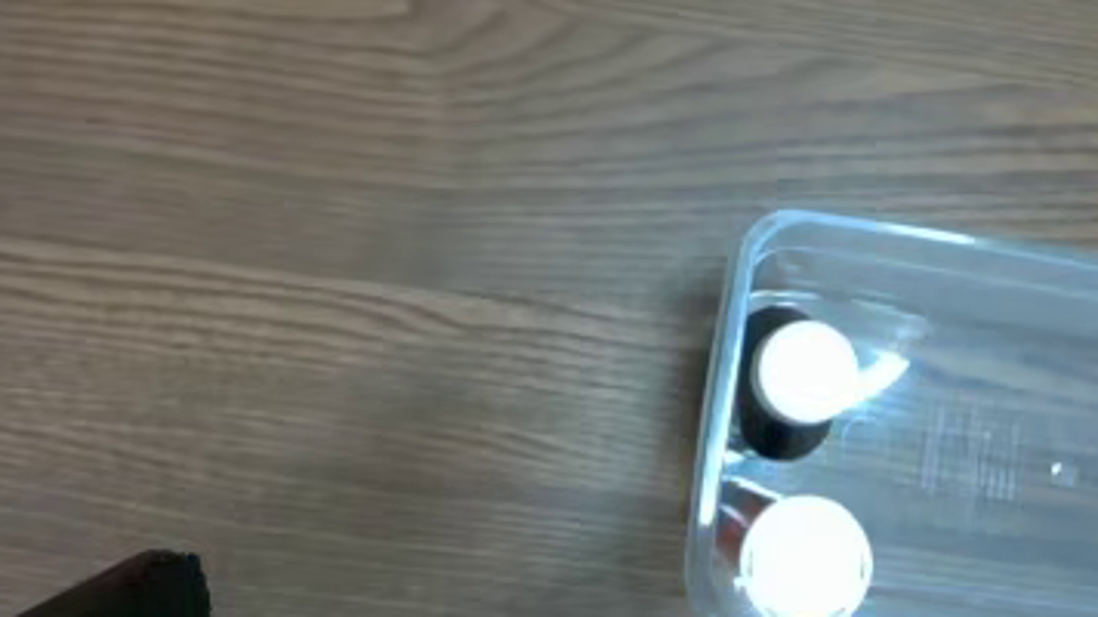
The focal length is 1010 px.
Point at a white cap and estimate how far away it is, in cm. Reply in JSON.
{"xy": [806, 547], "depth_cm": 25.5}
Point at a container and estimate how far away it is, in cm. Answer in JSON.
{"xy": [1010, 458], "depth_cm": 40.9}
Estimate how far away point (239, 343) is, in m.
0.388
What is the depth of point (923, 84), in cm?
43.6
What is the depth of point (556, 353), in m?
0.399
